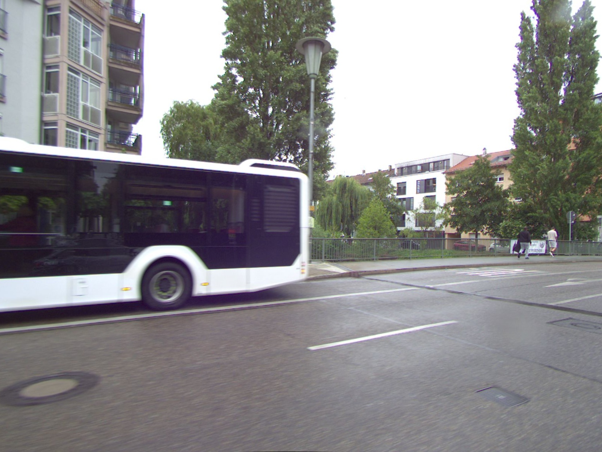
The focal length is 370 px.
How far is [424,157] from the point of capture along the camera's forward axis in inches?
2630

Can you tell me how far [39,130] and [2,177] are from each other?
1340 cm

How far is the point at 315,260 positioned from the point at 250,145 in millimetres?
11630

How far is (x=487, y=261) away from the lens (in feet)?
56.4

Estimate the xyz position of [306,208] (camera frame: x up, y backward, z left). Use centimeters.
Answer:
(40, -894, -13)

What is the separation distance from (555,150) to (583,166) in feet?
10.4

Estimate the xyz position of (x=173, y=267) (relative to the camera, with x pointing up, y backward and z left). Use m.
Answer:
(-0.77, -7.08, 2.47)

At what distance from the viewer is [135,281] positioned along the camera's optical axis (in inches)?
268

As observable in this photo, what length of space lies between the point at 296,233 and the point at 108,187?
14.7ft

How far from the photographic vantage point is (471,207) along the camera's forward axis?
4259 centimetres

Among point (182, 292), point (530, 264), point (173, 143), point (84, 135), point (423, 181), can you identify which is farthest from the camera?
point (423, 181)

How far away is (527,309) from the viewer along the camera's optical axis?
7.16 meters

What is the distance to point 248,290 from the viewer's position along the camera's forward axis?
27.3 feet

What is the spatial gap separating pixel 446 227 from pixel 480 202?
1907 cm

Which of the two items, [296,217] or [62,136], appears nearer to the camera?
[296,217]

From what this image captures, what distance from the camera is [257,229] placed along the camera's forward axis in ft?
27.1

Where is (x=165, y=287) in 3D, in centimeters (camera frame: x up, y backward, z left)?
(-115, -711, 264)

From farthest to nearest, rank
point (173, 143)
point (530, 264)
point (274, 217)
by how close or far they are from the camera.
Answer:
1. point (173, 143)
2. point (530, 264)
3. point (274, 217)

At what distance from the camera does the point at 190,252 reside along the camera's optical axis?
7.45 meters

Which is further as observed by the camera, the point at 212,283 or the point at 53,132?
the point at 53,132

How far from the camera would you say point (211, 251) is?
7.63 metres

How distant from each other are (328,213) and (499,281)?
174ft

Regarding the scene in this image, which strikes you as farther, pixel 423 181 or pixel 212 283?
pixel 423 181
